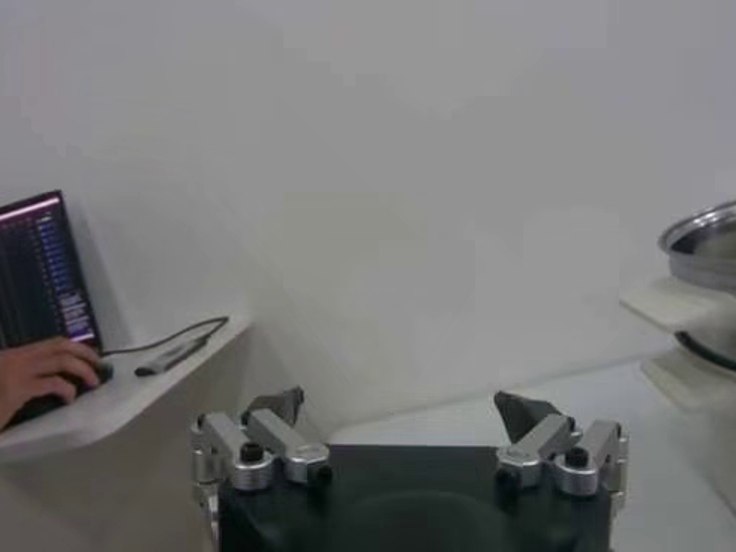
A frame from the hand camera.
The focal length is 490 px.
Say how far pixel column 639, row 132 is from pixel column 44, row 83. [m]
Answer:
0.842 m
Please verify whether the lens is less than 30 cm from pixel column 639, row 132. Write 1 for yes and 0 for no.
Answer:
0
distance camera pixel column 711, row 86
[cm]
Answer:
59.8 cm
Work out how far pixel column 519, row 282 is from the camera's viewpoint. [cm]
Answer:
67.9 cm
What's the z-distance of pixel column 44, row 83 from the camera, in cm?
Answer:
73.8 cm
